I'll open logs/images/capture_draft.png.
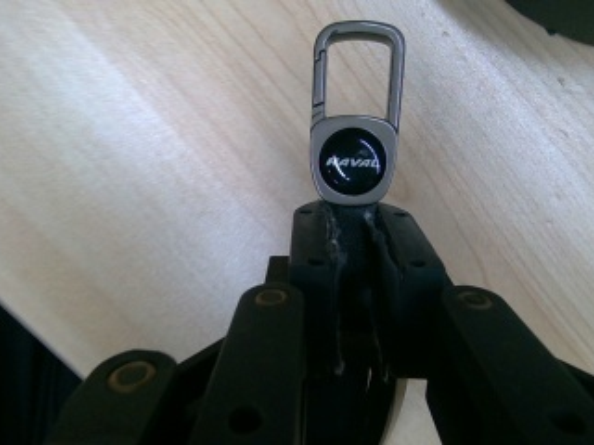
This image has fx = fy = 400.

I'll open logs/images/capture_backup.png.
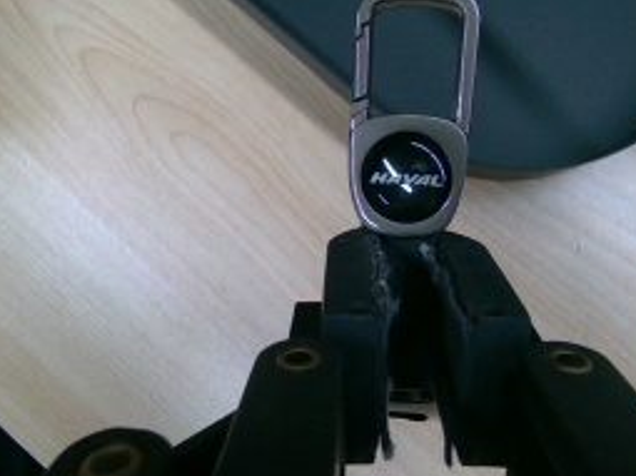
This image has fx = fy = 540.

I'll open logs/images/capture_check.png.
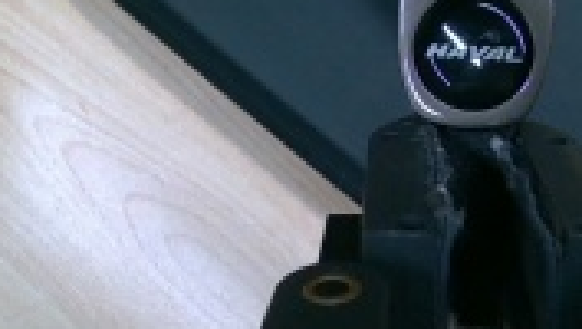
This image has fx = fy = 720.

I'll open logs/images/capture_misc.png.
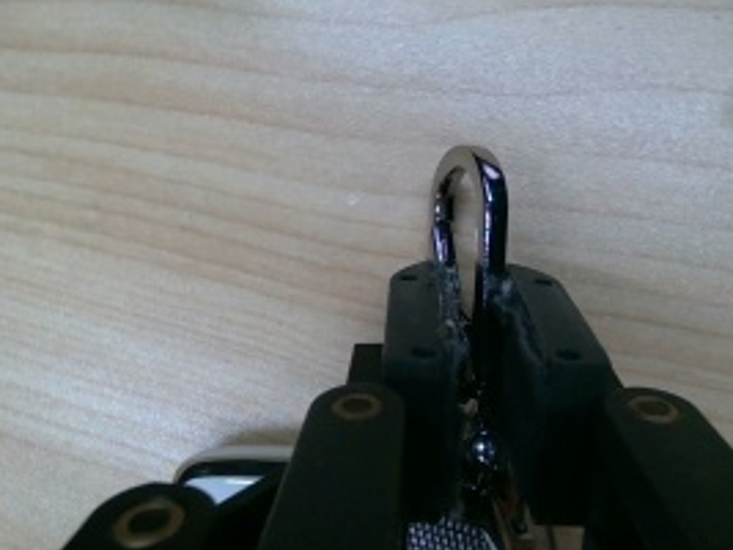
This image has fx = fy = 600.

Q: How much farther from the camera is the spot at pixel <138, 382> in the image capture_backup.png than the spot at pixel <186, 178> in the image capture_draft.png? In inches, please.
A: 3.4 in
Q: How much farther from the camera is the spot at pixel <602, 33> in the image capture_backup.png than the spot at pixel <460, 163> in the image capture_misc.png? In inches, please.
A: 4.0 in
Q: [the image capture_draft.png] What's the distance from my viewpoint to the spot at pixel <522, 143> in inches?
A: 5.0 in
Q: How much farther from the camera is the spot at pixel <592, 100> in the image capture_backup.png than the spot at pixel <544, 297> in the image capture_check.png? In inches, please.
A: 5.3 in
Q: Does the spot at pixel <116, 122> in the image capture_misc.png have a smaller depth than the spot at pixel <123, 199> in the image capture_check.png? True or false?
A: true
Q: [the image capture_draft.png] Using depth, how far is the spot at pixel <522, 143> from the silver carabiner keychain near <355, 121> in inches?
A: 3.2 in
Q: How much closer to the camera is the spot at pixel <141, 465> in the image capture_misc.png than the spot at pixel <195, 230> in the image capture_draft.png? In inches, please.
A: 0.9 in
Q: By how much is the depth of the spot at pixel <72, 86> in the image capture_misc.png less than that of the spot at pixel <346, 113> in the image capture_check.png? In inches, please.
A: 5.3 in
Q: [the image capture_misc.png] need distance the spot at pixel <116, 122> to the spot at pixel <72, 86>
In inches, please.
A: 0.5 in
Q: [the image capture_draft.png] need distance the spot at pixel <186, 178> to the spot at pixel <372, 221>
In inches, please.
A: 2.9 in
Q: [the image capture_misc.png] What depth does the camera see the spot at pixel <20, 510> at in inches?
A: 4.8 in
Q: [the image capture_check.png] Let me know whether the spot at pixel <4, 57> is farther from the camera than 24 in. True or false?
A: false
